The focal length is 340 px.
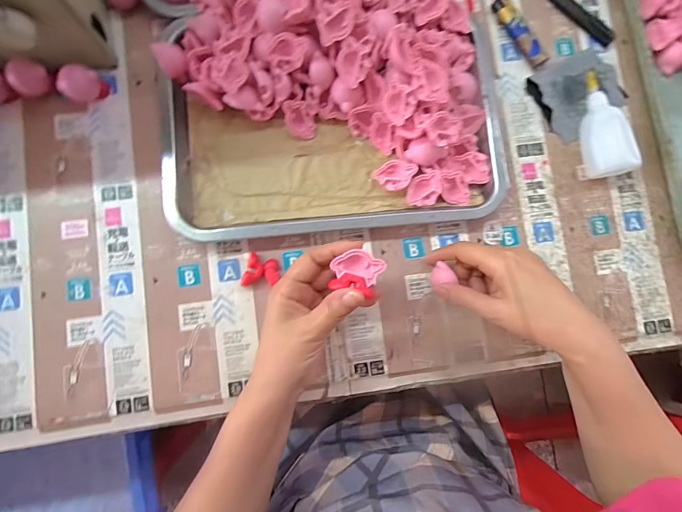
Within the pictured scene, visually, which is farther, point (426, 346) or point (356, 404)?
point (356, 404)

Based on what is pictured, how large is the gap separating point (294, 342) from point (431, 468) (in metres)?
0.155

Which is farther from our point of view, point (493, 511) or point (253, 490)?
point (253, 490)

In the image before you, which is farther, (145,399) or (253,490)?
(145,399)

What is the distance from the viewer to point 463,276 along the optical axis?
314mm

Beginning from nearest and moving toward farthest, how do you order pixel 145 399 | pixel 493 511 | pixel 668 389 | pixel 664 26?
pixel 493 511, pixel 145 399, pixel 664 26, pixel 668 389

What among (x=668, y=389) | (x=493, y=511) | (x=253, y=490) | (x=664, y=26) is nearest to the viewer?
(x=493, y=511)

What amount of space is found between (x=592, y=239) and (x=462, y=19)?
0.820 ft

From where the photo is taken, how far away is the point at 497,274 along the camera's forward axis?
268 millimetres

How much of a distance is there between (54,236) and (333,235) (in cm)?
25.0

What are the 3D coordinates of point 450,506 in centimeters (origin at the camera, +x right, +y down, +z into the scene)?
(7.5, 17.2, 23.6)

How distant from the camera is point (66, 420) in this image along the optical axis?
11.71 inches

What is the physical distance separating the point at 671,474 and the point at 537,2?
44.3 cm

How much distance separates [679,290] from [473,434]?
0.255 meters

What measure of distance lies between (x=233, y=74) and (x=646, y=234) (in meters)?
0.424

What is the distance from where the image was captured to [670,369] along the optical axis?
3.407ft

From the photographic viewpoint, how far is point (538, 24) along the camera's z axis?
36.4 cm

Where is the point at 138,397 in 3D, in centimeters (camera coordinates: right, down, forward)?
(-17.7, 12.4, 30.0)

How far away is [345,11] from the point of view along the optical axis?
0.290 meters

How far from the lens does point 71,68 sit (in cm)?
29.8

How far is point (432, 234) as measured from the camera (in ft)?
1.100

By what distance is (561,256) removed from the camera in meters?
0.340

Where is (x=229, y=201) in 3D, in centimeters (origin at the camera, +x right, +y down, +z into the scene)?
(-10.4, -5.1, 32.2)
